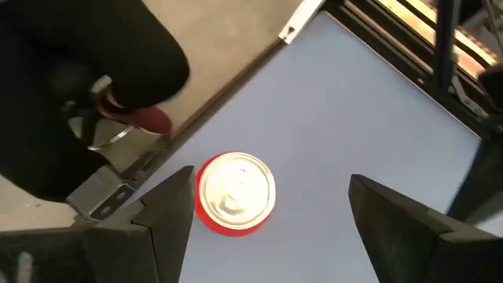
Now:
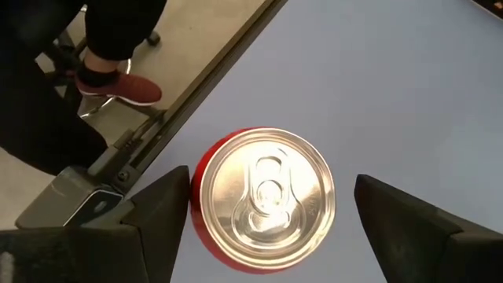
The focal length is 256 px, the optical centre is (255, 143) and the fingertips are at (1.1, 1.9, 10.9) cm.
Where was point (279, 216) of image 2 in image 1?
[243, 200]
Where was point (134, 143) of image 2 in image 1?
[147, 154]
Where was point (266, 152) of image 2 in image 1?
[240, 168]
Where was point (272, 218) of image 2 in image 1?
[239, 201]
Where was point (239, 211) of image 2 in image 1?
[220, 199]
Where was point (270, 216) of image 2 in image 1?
[238, 201]
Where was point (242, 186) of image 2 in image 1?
[222, 186]
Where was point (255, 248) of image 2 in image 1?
[229, 220]
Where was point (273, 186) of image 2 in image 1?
[240, 184]
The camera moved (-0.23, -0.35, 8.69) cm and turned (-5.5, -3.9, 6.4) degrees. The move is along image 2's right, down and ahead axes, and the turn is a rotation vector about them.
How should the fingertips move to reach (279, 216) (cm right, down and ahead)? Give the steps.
Same point in image 1: (243, 200)
Lens distortion: small
Without the rotation = (243, 200) rotated by (5.5, 3.9, -6.4) degrees = (265, 175)
Parallax in y = 175 − 216 = -41 px
Pixels from centre = 175 − 143 = 32 px
Depth = (focal length × move down − pixels from centre × move ahead) / parallax = (256 × (-0.35) − 32 × 8.69) / (-41) = (-89.6 − 278.08) / (-41) = -367.68 / (-41) = 9.0 cm
Right of the camera = (x − centre x) × depth / focal length = (279 − 255) × 9.0 / 256 = 0.8 cm
Down from the camera = (y − centre y) × depth / focal length = (216 − 143) × 9.0 / 256 = 2.6 cm
From the fingertips = (right, down, depth) − fingertips = (0.8, 2.6, 9.0) − (1.1, 1.9, 10.9) = (-0.3, 0.7, -1.9) cm
Between the fingers? yes
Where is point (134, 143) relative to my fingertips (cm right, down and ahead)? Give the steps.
Same point in image 1: (147, 154)
Lens distortion: small
Without the rotation = (147, 154) rotated by (5.5, 3.9, -6.4) degrees = (168, 140)
Parallax in x = 168 − 134 = 34 px
Pixels from centre = 168 − 255 = -87 px
Depth = (focal length × move right − pixels from centre × move ahead) / parallax = (256 × (-0.23) − (-87) × 8.69) / 34 = (-58.88 − (-756.03)) / 34 = 697.15 / 34 = 20.5 cm
Right of the camera = (x − centre x) × depth / focal length = (134 − 255) × 20.5 / 256 = -9.7 cm
Down from the camera = (y − centre y) × depth / focal length = (143 − 143) × 20.5 / 256 = 0.0 cm
From the fingertips = (right, down, depth) − fingertips = (-9.7, 0.0, 20.5) − (1.1, 1.9, 10.9) = (-10.8, -1.9, 9.6) cm
Between the fingers? no
